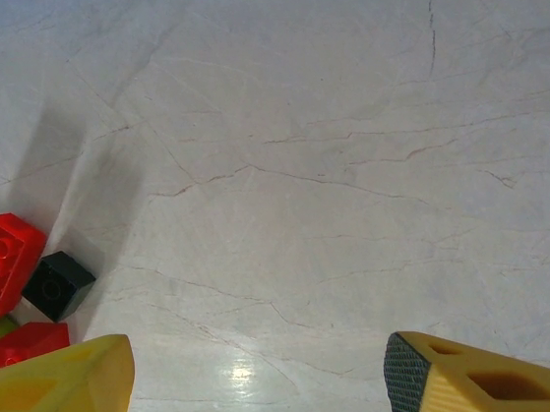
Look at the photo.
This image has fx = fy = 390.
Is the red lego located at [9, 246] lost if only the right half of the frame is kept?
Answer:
yes
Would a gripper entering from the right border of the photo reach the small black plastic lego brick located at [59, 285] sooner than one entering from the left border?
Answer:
no
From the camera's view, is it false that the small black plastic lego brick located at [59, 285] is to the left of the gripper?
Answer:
no
